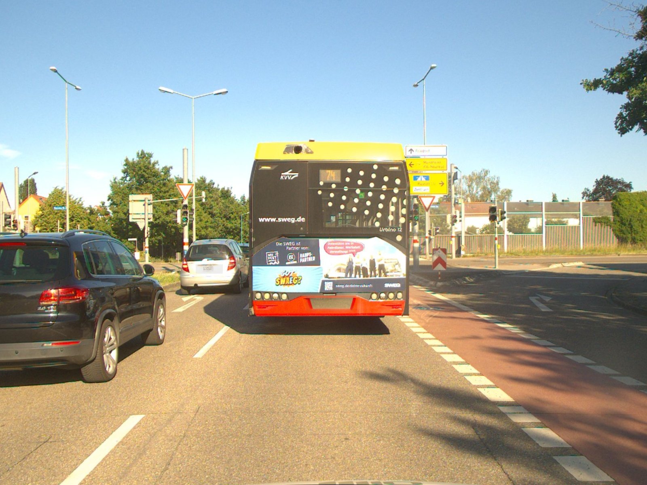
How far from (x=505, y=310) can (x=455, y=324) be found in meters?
3.04

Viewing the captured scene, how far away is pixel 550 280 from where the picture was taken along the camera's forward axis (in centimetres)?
2465

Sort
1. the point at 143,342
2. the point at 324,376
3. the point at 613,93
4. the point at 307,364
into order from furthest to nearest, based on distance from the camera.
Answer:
1. the point at 613,93
2. the point at 143,342
3. the point at 307,364
4. the point at 324,376

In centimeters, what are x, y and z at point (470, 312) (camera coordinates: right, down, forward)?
(326, 148, 1438)

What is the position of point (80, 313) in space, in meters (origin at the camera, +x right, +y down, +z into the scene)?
(-2.46, 0.69, 6.68)

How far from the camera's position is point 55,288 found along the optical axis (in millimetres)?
6592

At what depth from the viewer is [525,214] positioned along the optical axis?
74752 millimetres

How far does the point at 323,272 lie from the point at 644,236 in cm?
6255

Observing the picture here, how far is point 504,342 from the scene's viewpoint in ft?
33.0

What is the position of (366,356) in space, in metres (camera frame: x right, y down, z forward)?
(0.60, 1.49, 8.97)

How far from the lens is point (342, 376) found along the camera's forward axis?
298 inches

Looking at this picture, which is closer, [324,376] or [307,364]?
[324,376]

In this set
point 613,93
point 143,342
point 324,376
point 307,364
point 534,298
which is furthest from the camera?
point 534,298

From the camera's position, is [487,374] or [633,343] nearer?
[487,374]

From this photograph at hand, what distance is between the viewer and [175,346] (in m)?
9.76

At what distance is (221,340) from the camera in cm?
1021

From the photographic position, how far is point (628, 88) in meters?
14.3

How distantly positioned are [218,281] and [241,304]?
3.01 m

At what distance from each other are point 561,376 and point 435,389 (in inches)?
66.5

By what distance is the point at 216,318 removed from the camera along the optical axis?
43.5 feet

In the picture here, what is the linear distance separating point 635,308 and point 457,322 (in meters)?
5.62

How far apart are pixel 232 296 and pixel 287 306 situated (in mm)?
8556

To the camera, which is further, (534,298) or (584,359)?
(534,298)
